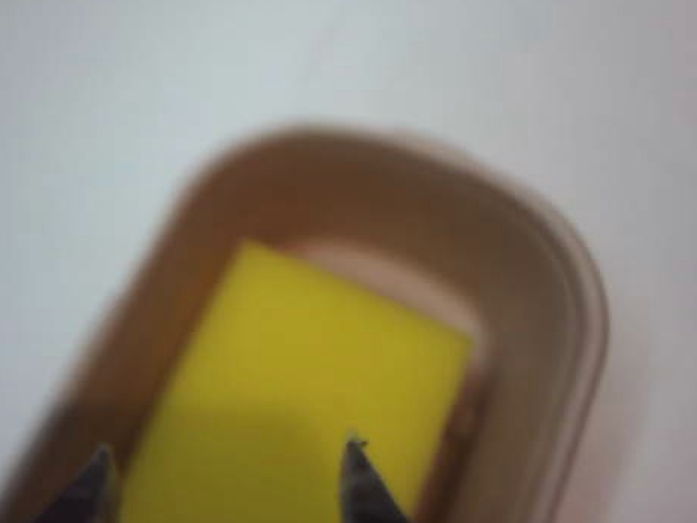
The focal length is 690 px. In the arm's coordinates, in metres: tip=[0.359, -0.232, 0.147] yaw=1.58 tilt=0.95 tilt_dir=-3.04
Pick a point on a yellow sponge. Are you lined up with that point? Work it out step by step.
Yellow sponge: pixel (300, 361)
Going straight down, the gripper lands at: (296, 497)
Offset right in the image: about 0.000 m
Offset up in the image: about 0.032 m
Image right, in the arm's axes = (cos(yaw), sin(yaw)) = (cos(1.58), sin(1.58)) = (-0.009, 1.000)
Image up, in the arm's axes = (-sin(yaw), cos(yaw)) = (-1.000, -0.009)
Move = offset right * image right + offset up * image up = 0.000 * (-0.009, 1.000) + 0.032 * (-1.000, -0.009) = (-0.032, 0.000) m
New position = tip + move = (0.359, -0.232) + (-0.032, 0.000) = (0.327, -0.232) m
Distance to move = sqrt((-0.032)^2 + 0.000^2) = 0.032 m
Lined up (within 0.02 m)? 0.032 >= 0.02, so no
